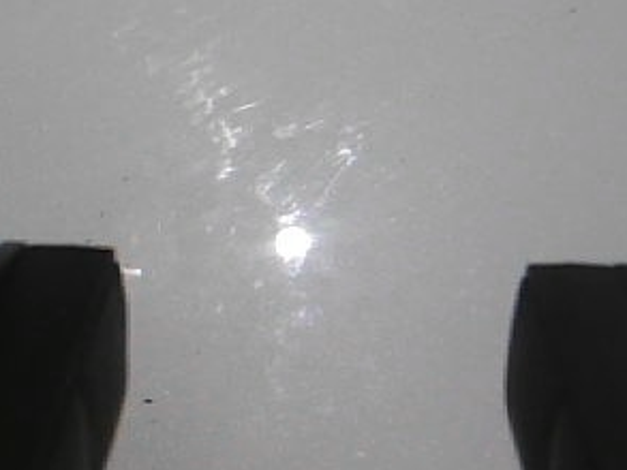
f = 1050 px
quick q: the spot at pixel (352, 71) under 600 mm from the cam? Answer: Yep.
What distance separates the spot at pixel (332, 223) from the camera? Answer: That's 39.7 cm.
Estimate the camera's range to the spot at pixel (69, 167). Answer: It's about 42.3 cm away.
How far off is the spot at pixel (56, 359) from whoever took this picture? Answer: 9.7 cm or so.
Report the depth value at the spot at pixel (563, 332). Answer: 10.2 cm from the camera.
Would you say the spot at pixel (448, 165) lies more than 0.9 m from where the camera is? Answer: Nope.
